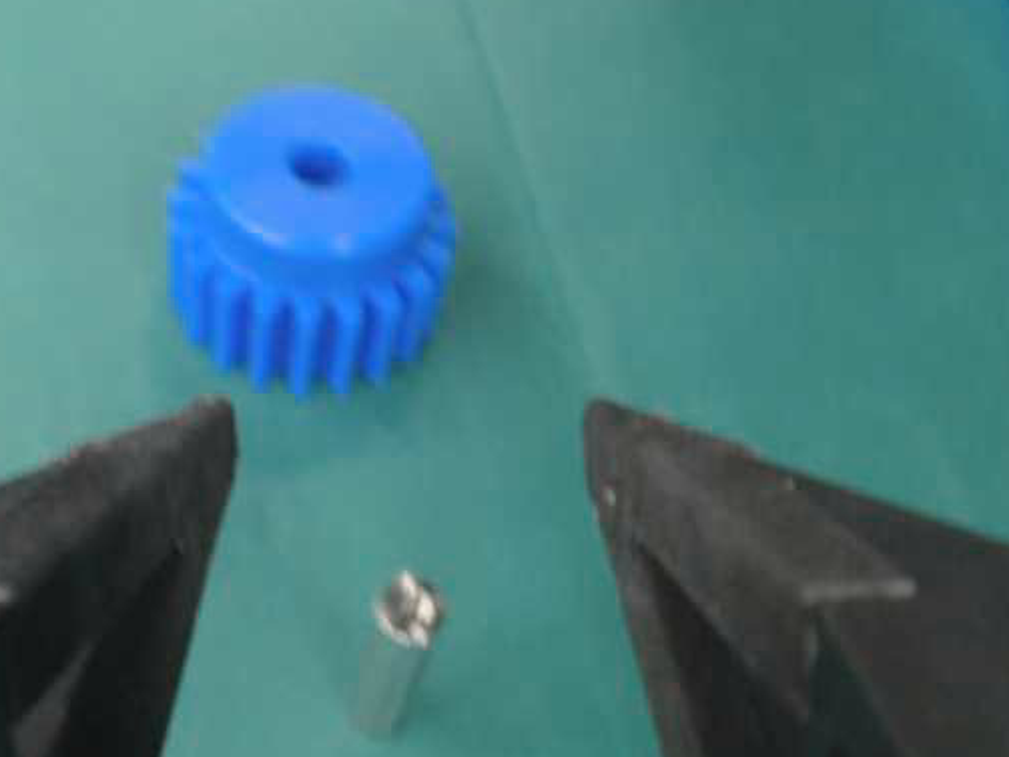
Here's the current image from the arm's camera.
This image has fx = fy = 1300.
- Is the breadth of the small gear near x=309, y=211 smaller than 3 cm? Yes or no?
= no
